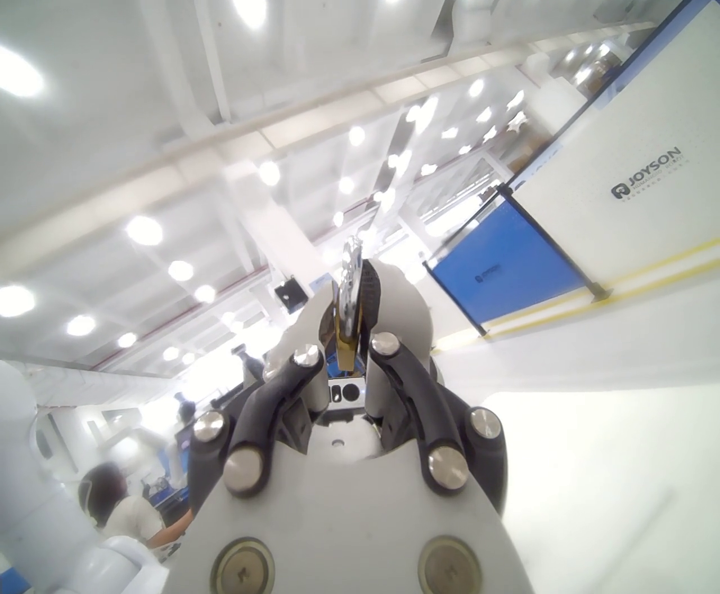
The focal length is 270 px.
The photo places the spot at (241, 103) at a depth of 3.11 meters.
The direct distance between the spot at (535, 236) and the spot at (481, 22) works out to 4.09 meters.
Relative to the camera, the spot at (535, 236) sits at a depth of 2.14 meters.
